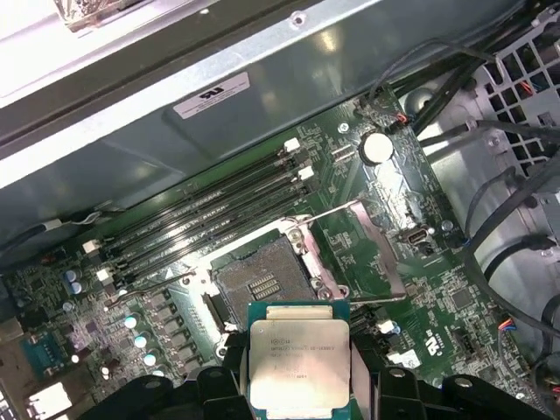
Question: is the dark socket at (262, 279) more distant from the lens than the cpu at (299, 360)
Write 1 for yes and 0 for no.
Answer: 1

Question: Tell me how far into the scene the spot at pixel (57, 265) sits, measured from the camera. Measure in centimeters.
Answer: I'd say 24.3 centimeters.

Question: What's the as-the-crow-flies distance from the cpu at (299, 360) to the dark socket at (262, 279) in centimeters?
Answer: It comes to 10.3 centimeters.

Question: For this image, determine the depth of the spot at pixel (486, 186). Measure in centimeters.
Answer: The depth is 26.1 centimeters.

Question: Camera distance of the spot at pixel (539, 105) in centimeters?
Answer: That's 21.5 centimeters.

Question: Please determine whether the spot at pixel (481, 217) is closer to the camera than the spot at pixel (6, 223). Write 1 for yes and 0 for no.
Answer: 0

Question: Quick one: depth of the spot at pixel (396, 290) in centimeters?
Answer: The camera is 24.6 centimeters from the spot at pixel (396, 290).

